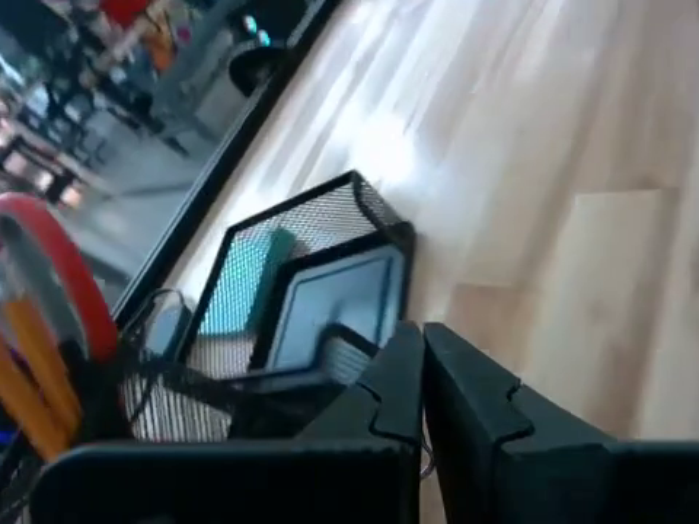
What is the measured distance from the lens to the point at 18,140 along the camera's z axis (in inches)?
118.09

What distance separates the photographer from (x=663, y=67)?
8.53 inches

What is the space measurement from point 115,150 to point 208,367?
3.173m

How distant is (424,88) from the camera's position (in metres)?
0.358

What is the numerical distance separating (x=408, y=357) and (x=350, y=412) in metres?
0.022

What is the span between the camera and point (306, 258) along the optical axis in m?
0.330

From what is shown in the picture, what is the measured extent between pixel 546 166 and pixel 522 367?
4.24 inches

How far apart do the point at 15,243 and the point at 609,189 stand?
0.771ft

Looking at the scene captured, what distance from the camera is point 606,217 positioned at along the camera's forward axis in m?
0.195

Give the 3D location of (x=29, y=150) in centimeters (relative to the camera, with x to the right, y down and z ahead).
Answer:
(-194.7, -68.0, 302.7)

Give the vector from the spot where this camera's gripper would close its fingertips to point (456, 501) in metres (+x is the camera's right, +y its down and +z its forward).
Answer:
(-0.001, 0.020, -0.031)

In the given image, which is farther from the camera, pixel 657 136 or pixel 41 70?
pixel 41 70

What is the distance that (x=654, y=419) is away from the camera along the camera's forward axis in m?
0.144

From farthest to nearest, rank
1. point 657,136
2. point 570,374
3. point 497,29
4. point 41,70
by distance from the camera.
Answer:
point 41,70 → point 497,29 → point 657,136 → point 570,374

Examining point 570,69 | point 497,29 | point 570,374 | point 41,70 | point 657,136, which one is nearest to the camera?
point 570,374

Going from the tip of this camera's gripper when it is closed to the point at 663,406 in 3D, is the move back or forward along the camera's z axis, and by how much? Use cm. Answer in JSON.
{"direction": "forward", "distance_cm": 3.6}

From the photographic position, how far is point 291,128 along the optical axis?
19.21 inches

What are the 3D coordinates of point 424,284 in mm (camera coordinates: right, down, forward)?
(40, 12, 246)

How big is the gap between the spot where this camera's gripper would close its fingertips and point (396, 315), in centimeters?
13.3

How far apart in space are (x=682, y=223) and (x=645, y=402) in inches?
2.85

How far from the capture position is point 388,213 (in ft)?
0.962

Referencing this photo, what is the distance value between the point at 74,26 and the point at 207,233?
3079mm

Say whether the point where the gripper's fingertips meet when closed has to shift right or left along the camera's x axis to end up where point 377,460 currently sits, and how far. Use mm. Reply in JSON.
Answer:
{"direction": "left", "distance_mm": 17}

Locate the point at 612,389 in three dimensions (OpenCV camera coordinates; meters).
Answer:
(0.092, 0.045, 0.158)

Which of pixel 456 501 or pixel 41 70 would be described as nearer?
pixel 456 501

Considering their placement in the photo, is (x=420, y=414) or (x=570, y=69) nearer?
(x=420, y=414)

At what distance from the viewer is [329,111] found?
45.0cm
